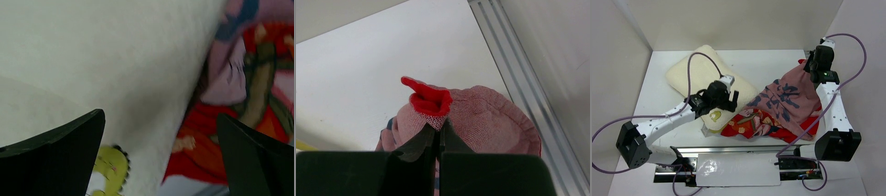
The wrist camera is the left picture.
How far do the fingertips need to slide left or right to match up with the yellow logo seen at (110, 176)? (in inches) 1.9 to the left
